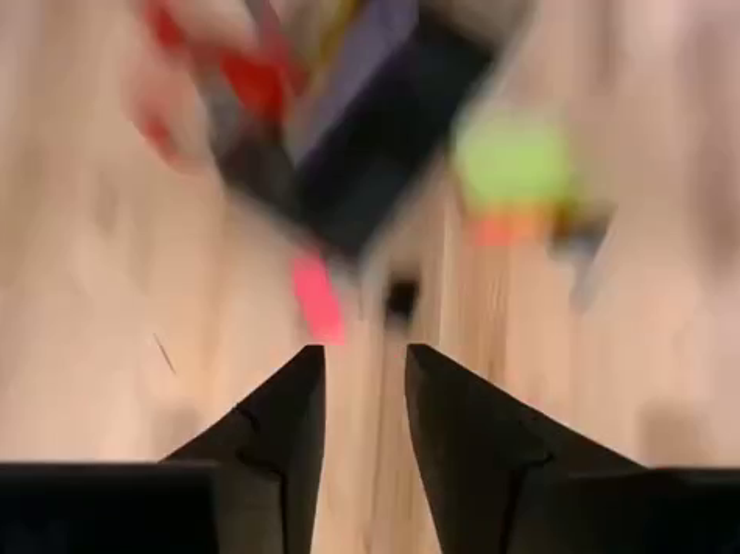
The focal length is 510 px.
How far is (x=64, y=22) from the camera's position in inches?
12.65

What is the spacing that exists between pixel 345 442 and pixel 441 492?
0.221 metres

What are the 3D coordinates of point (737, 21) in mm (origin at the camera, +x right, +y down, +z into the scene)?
(311, -218, 460)

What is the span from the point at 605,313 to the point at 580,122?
0.147 metres

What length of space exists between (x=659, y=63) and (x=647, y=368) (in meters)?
0.250

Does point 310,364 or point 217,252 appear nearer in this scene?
point 310,364

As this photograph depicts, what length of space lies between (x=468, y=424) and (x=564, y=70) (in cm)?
40.1

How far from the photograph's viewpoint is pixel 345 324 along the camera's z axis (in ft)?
1.028

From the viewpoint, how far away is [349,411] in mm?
301

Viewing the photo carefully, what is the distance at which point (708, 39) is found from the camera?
44.6cm

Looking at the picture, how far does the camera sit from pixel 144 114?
318 millimetres

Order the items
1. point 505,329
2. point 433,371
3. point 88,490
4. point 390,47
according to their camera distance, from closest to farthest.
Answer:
point 88,490, point 433,371, point 390,47, point 505,329

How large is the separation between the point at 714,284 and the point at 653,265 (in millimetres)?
48

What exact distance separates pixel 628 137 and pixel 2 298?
443 millimetres

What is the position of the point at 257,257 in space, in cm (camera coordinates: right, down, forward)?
(-7.1, -1.2, 31.1)

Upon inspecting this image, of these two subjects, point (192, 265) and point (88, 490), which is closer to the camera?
point (88, 490)

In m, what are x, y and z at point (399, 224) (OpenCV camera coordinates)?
(0.019, -0.035, 0.340)

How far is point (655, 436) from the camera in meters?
0.342

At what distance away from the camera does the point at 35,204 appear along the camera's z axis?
287 millimetres

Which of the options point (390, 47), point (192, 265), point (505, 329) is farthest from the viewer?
point (505, 329)

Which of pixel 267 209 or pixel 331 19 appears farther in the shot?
pixel 331 19

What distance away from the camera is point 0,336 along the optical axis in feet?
0.869

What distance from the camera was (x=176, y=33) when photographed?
33.8 centimetres
